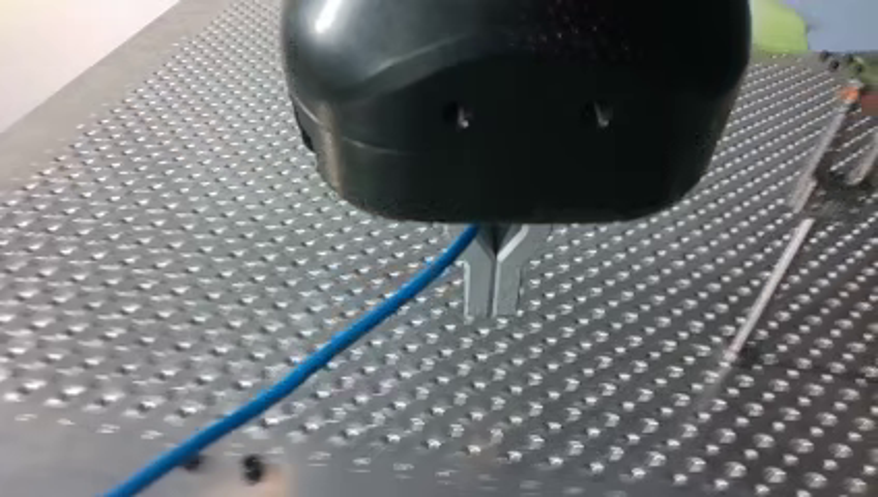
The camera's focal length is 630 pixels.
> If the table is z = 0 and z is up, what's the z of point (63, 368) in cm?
0.0
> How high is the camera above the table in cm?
26.2
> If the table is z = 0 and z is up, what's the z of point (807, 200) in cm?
11.3
